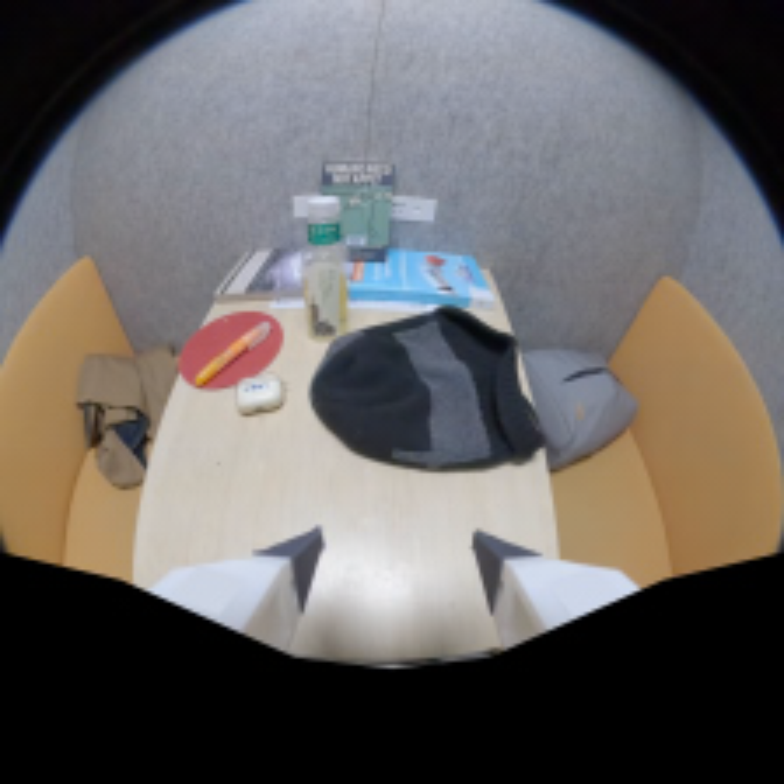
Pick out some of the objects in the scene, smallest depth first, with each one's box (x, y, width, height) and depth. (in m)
1. white earbud case: [238, 374, 46, 39], 0.338 m
2. clear plastic bottle: [304, 196, 42, 144], 0.340 m
3. black gray beanie: [312, 308, 230, 161], 0.361 m
4. orange marker: [196, 322, 74, 63], 0.406 m
5. red round coaster: [178, 312, 106, 76], 0.416 m
6. green sign: [322, 161, 74, 87], 0.489 m
7. blue magazine: [346, 248, 148, 60], 0.543 m
8. gray bag: [522, 350, 115, 119], 0.588 m

